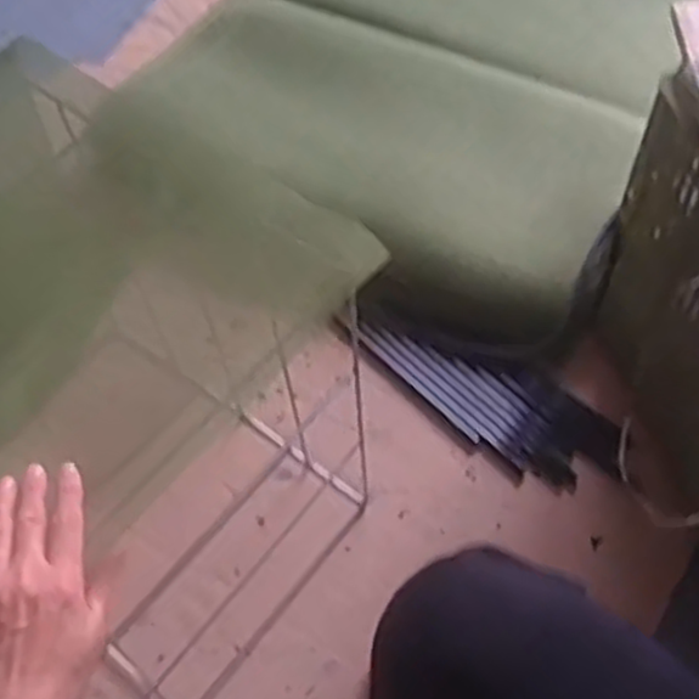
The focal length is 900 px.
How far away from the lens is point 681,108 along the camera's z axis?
0.844 m

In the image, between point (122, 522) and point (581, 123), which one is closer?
point (122, 522)

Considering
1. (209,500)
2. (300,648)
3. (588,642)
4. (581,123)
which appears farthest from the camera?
(581,123)

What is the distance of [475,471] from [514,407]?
0.285 feet

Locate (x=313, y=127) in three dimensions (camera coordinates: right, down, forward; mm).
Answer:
(-47, -285, 1197)

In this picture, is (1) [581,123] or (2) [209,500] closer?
(2) [209,500]

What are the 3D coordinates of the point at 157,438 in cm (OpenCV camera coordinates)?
(-22.1, 10.5, 103.1)

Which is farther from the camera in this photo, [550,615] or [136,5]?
[136,5]

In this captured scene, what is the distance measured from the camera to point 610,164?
1126mm

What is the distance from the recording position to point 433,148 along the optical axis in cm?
118.0

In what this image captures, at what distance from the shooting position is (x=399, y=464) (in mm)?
987

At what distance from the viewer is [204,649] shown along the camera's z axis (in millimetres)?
890

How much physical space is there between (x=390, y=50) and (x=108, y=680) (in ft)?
2.912

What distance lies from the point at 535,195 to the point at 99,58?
2.308ft

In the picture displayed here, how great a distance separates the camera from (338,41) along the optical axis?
1279 millimetres

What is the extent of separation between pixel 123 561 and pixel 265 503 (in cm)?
16.0

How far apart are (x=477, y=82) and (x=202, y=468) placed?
63.7 cm

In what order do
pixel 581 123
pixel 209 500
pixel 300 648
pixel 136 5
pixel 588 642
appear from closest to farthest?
pixel 588 642
pixel 300 648
pixel 209 500
pixel 581 123
pixel 136 5

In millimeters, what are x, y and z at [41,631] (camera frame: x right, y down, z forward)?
(-174, 161, 499)

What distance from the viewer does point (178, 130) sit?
1.161 metres

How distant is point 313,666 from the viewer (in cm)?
87.5

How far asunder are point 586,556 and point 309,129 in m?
0.643

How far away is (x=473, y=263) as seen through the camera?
109.0cm
